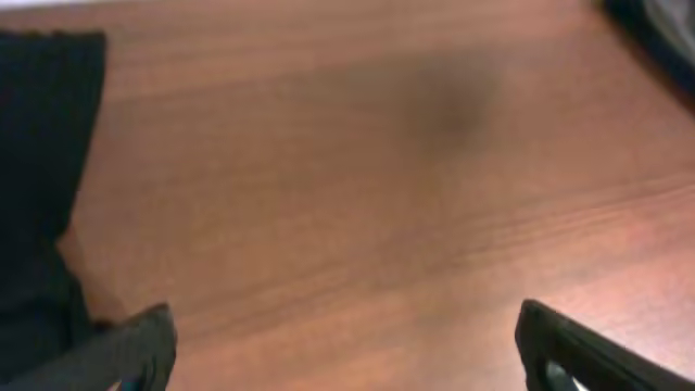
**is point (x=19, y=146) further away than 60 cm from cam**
no

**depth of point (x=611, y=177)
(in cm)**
about 43.9 cm

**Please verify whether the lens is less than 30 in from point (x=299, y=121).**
yes

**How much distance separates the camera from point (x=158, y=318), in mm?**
about 87 mm

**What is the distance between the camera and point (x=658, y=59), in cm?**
about 51.5 cm

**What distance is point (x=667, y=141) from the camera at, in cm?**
about 47.1 cm

